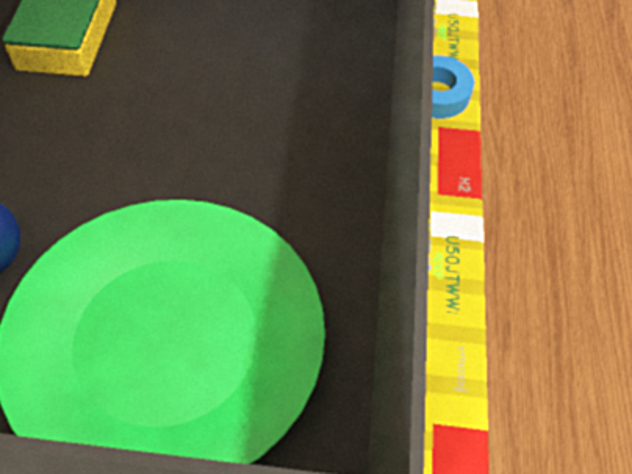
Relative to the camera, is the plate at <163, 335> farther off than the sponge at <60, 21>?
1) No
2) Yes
1
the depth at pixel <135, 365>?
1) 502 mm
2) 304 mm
1
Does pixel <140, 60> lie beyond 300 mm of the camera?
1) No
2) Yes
2
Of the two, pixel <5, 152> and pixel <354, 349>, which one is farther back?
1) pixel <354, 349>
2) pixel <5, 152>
2
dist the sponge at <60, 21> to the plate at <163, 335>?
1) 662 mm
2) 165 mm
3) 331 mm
3
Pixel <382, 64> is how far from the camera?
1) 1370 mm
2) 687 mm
2
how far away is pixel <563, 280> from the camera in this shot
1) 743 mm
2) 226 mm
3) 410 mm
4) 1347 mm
4
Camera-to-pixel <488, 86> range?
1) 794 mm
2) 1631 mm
2
